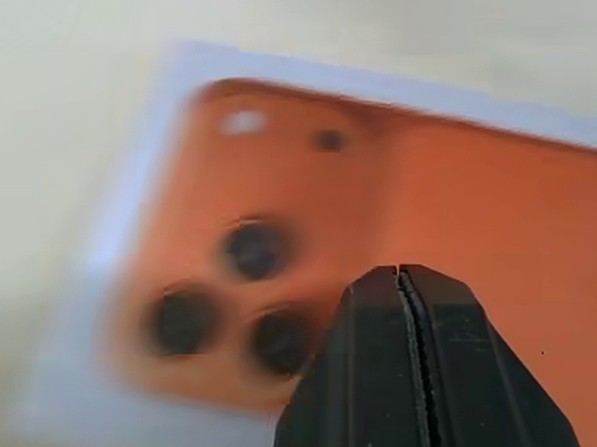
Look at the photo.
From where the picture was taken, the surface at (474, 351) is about 3 inches away.
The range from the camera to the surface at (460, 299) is 3 inches.
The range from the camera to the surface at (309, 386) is 3 inches.
